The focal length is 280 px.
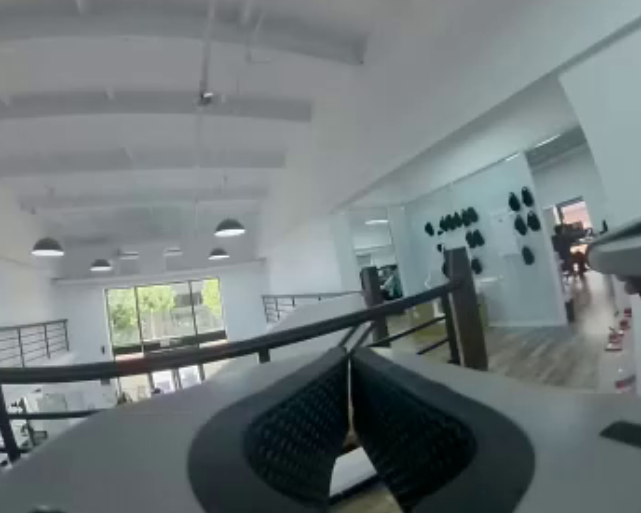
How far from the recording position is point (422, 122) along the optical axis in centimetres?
217.0

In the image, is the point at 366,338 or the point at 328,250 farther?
the point at 328,250

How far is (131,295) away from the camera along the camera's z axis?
6.106 meters

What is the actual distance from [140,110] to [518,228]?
204.63 inches

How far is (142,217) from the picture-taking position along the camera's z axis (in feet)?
19.085

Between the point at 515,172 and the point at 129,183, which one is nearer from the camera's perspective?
the point at 515,172

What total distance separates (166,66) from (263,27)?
3.959 feet

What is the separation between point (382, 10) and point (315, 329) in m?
2.957

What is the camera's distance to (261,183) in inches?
242.86

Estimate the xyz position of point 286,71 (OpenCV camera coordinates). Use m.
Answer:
(-0.460, -2.232, 2.973)

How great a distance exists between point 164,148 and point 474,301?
4901 mm

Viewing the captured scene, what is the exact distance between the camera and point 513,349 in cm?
275.6

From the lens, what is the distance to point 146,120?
10.977 feet

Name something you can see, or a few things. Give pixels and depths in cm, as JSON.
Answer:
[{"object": "dark railing", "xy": [120, 370], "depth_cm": 114.7}]

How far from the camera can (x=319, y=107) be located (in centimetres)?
373.0

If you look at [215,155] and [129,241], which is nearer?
[215,155]

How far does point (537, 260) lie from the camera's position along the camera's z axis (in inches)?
121.46

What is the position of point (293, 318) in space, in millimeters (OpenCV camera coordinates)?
(-298, 677, 3100)
